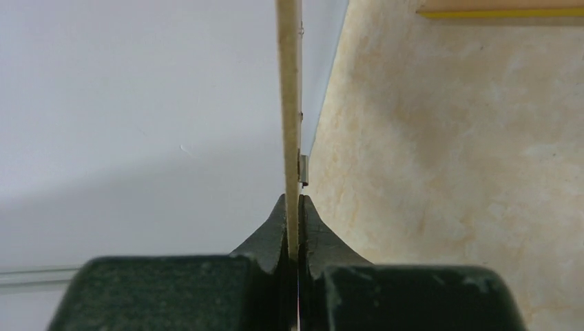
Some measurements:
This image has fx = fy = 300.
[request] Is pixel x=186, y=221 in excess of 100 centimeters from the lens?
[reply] no
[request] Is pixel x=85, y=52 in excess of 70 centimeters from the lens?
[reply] no
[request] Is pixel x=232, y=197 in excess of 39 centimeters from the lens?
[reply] yes
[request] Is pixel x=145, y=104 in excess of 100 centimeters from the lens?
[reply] no
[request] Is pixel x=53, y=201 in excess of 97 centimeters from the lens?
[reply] no
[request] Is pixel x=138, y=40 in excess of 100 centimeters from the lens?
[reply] no
